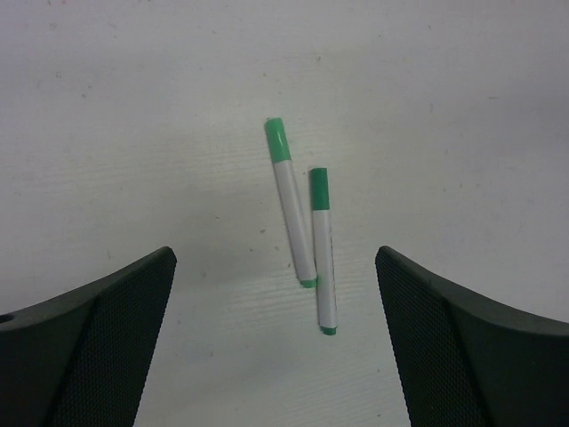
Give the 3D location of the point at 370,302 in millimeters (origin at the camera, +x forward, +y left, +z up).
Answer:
(269, -62, -67)

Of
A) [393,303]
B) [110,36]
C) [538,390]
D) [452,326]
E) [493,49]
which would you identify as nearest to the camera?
[538,390]

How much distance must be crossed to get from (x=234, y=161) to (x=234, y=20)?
0.099 metres

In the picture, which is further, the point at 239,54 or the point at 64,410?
the point at 239,54

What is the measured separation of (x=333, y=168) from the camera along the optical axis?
0.854 ft

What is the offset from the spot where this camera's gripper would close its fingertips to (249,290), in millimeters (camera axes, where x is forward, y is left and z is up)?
(97, 21, -28)

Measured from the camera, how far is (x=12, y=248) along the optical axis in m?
0.209

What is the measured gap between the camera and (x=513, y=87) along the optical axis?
0.301m

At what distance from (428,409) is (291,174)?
6.90 inches

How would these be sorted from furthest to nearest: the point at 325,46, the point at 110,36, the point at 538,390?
the point at 325,46 > the point at 110,36 > the point at 538,390

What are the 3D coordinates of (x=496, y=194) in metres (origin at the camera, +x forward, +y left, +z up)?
(0.298, -0.179, 0.019)

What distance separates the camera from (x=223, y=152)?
24.0cm

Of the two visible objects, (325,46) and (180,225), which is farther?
(325,46)

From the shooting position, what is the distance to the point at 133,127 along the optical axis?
226mm

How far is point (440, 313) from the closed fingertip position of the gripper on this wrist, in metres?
0.075

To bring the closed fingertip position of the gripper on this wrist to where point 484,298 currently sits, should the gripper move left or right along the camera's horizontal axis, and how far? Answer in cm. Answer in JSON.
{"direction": "right", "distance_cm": 6.1}

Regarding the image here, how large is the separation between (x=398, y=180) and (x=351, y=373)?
15.5 centimetres

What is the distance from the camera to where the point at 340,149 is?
262mm

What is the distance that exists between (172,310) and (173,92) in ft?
0.481

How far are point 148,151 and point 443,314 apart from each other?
20.4 cm

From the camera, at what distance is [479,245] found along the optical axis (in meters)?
0.294

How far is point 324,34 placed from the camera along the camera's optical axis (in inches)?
10.14

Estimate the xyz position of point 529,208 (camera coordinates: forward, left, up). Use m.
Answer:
(0.307, -0.214, 0.007)

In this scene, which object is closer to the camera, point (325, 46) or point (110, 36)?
point (110, 36)

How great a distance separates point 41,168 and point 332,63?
210 millimetres

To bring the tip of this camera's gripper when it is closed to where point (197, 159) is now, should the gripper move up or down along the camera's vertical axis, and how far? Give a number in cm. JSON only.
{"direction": "up", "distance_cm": 6.3}

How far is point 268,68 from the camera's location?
24.7 cm
